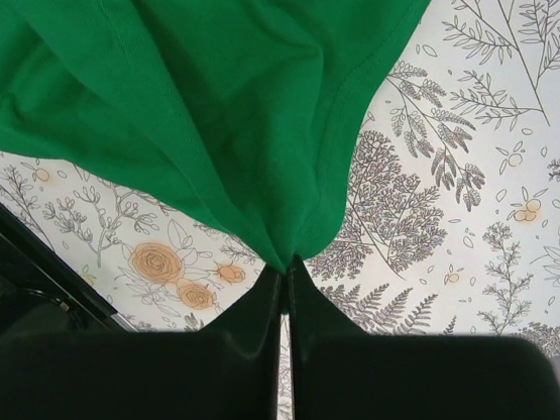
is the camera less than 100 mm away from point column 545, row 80 no
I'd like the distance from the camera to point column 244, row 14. 193 mm
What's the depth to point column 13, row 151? 231 mm
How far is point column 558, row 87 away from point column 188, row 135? 197 mm
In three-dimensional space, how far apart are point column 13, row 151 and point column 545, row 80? 298 mm
